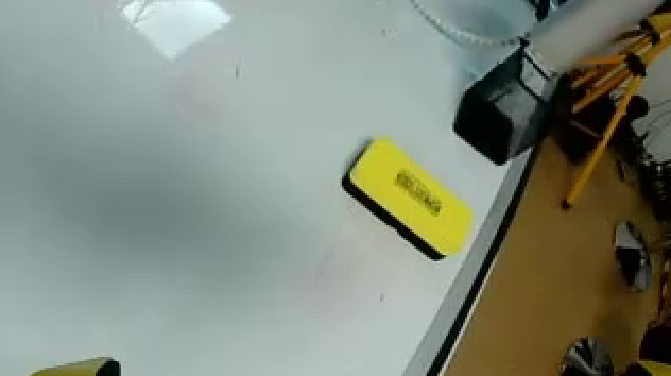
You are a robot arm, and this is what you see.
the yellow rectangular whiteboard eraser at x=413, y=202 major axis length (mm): 112
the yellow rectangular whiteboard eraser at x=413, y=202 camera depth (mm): 359
